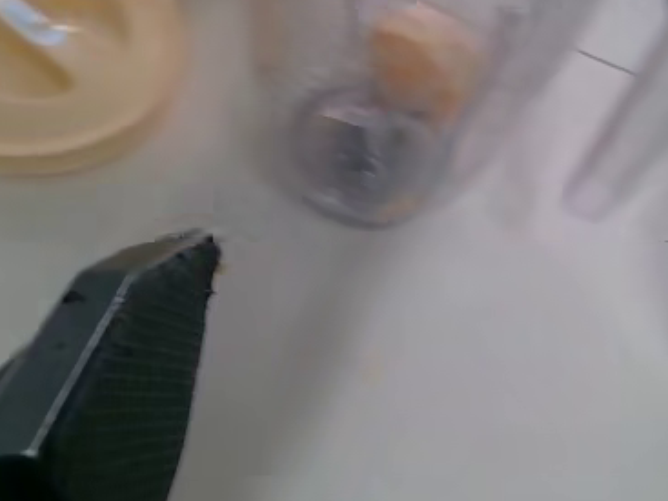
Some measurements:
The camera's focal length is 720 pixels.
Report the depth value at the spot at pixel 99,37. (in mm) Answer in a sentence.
From the viewpoint of this photo, the spot at pixel 99,37 is 320 millimetres away.
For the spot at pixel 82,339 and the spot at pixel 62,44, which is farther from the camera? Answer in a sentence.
Of the spot at pixel 82,339 and the spot at pixel 62,44, the more distant from the viewpoint is the spot at pixel 62,44.
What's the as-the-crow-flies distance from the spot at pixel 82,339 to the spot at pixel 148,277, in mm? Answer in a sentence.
The spot at pixel 148,277 lies at a distance from the spot at pixel 82,339 of about 13 millimetres.
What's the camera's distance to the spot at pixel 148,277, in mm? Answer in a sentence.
The z-distance from the camera to the spot at pixel 148,277 is 78 millimetres.
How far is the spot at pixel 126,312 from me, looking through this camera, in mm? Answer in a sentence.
From the viewpoint of this photo, the spot at pixel 126,312 is 72 millimetres away.
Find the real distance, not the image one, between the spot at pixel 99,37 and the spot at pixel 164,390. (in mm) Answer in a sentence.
The Euclidean distance from the spot at pixel 99,37 to the spot at pixel 164,390 measures 278 millimetres.
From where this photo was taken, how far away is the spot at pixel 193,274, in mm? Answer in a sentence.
The distance between the lens and the spot at pixel 193,274 is 93 millimetres.
